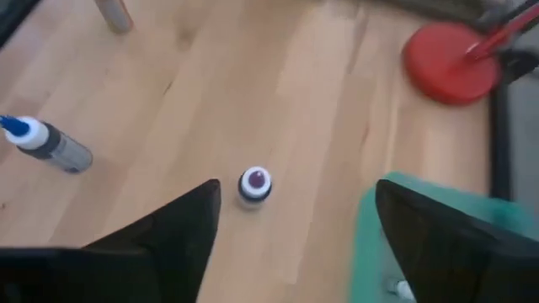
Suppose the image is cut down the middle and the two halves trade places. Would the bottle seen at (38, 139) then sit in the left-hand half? no
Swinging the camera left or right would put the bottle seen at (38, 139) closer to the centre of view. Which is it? left
